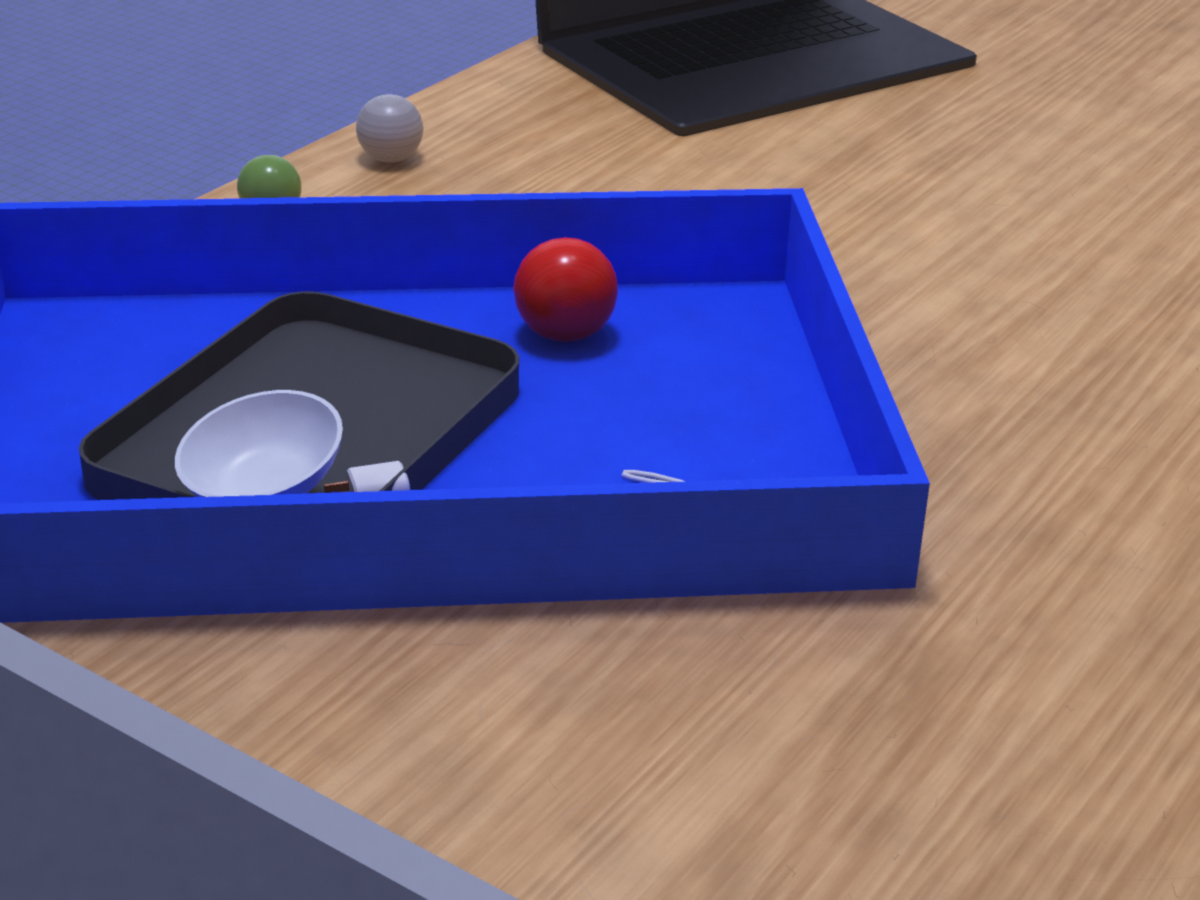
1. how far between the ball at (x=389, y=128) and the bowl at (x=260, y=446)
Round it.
0.5 m
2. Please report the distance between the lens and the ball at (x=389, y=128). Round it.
1.6 m
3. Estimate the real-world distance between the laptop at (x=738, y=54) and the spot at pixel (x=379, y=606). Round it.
0.9 m
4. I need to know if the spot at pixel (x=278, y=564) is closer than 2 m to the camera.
yep
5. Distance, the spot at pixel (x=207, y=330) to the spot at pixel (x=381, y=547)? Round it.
0.4 m
